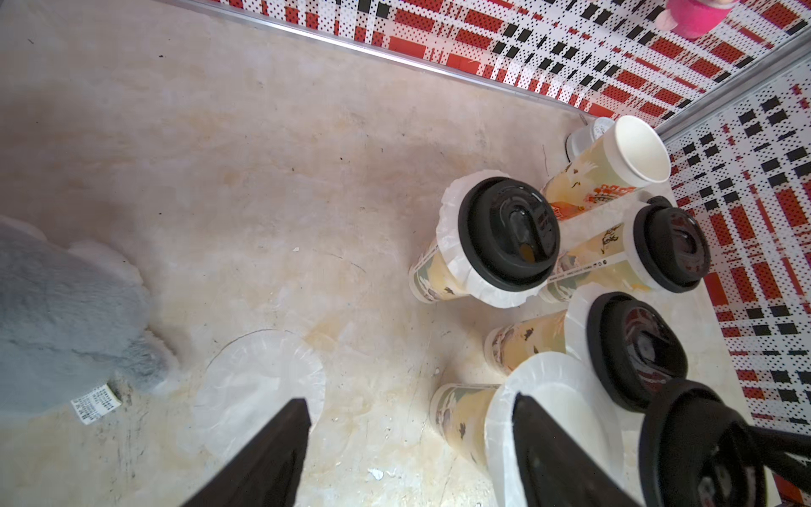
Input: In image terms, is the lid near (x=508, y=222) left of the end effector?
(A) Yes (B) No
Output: (B)
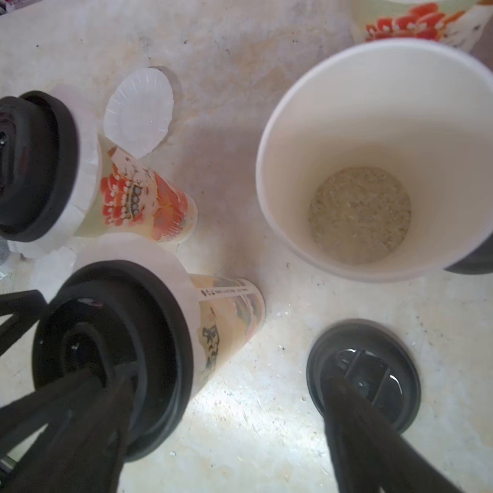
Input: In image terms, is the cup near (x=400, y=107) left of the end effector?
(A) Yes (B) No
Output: (B)
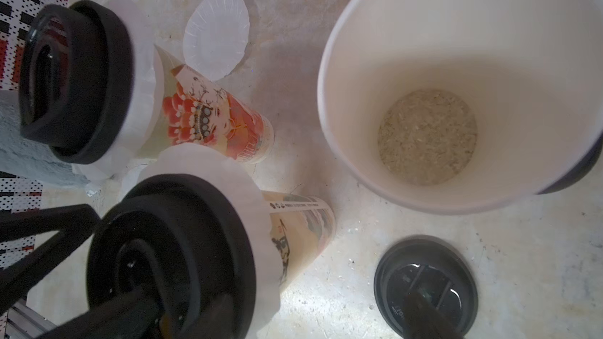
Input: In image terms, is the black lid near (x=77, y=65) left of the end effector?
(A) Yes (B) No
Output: (A)
